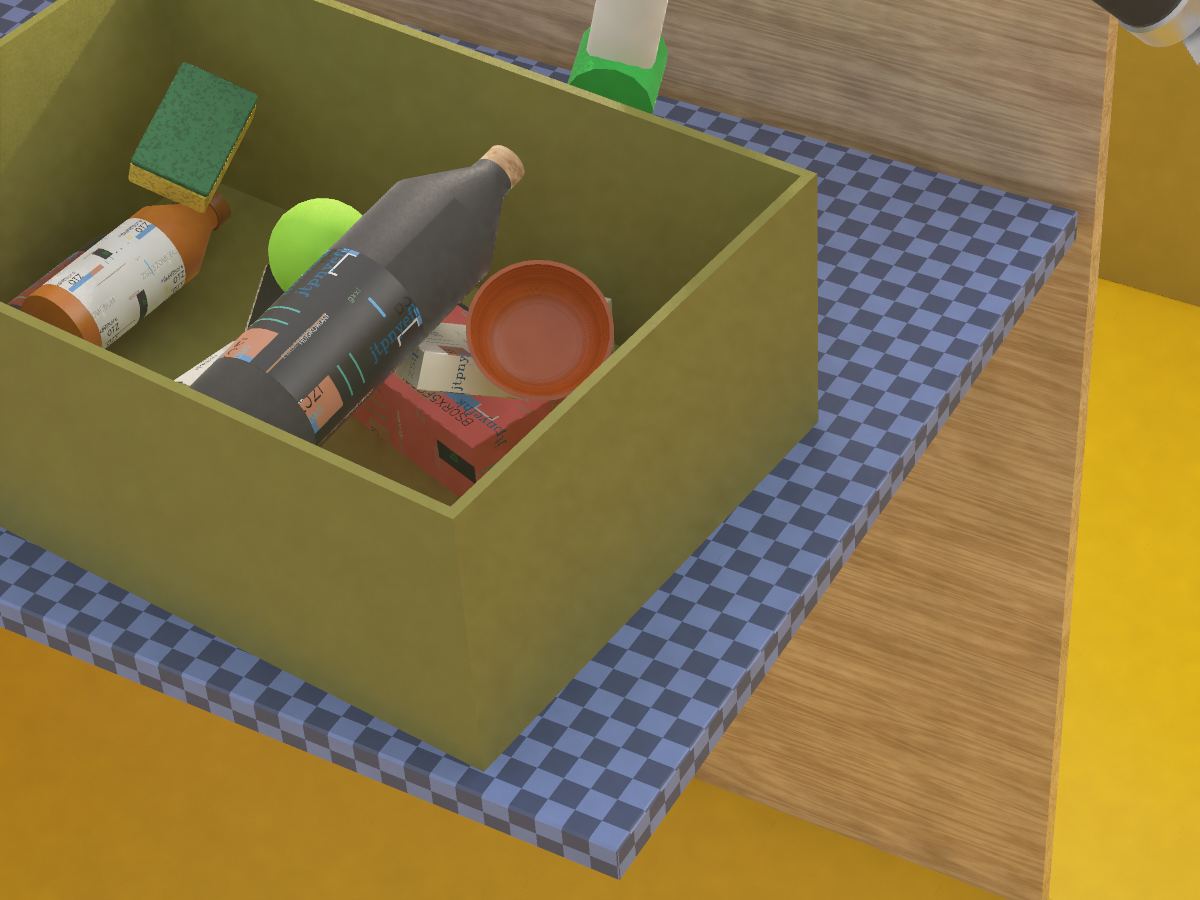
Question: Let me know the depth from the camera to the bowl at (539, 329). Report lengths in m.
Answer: 1.91 m

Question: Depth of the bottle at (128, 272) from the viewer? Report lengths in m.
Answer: 2.05 m

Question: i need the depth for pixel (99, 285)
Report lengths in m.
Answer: 2.03 m

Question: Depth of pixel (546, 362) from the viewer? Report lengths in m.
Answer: 1.90 m

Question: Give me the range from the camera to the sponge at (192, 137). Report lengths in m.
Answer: 2.10 m

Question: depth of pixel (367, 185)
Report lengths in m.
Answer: 2.17 m

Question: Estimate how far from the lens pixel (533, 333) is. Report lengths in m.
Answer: 1.91 m

